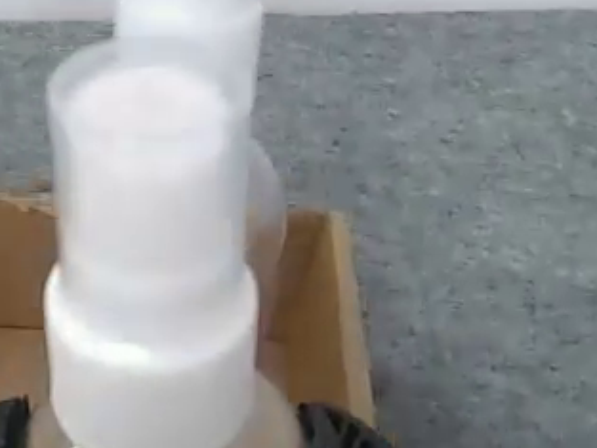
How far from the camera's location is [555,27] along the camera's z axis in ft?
1.611

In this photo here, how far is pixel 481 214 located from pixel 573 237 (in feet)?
0.127

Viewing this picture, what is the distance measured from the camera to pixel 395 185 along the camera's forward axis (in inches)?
15.85

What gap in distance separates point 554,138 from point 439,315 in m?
0.129

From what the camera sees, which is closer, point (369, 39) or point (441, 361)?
point (441, 361)

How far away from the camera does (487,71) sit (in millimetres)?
463

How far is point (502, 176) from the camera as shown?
0.413 metres

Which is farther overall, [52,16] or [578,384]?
[52,16]

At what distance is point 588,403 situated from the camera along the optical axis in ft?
1.087

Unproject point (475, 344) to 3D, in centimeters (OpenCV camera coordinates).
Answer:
(6.9, 4.7, 34.7)

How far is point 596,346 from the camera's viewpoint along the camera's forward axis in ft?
1.148

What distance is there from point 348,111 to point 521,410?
175 millimetres

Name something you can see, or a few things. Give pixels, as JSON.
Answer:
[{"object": "capped bottle", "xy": [151, 334]}]

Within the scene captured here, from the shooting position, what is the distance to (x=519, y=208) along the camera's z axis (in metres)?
0.400

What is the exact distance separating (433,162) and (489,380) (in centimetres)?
11.9

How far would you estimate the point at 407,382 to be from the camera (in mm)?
333

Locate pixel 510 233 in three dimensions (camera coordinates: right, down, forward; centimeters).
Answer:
(9.1, 0.4, 38.8)
